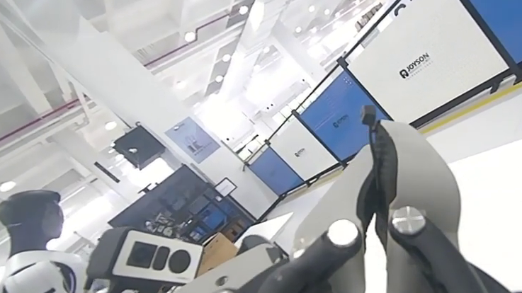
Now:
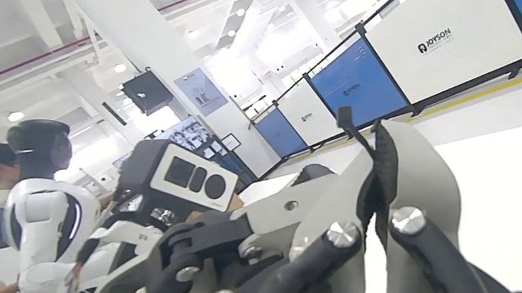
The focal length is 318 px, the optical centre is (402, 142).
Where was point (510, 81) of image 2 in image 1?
[492, 95]
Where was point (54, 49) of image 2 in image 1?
[43, 114]
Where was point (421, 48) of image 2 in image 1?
[403, 73]
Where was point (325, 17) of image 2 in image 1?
[309, 53]
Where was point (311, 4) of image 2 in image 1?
[294, 42]
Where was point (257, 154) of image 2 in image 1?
[254, 195]
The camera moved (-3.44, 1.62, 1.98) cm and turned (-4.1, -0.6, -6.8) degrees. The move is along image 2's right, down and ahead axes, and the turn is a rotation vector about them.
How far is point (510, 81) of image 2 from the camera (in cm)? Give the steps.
Same point in image 1: (492, 95)
Lens distortion: small
Without the rotation = (492, 95) rotated by (4.1, 0.6, 6.8) degrees = (503, 83)
Disparity in x = 503 − 510 = -7 px, too small to triangulate
Depth ≈ 265.9 cm
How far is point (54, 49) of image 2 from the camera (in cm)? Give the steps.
Same point in image 1: (43, 114)
Lens distortion: small
Without the rotation = (43, 114) rotated by (4.1, 0.6, 6.8) degrees = (53, 49)
Disparity in x = 53 − 54 = -1 px, too small to triangulate
Depth ≈ 369.0 cm
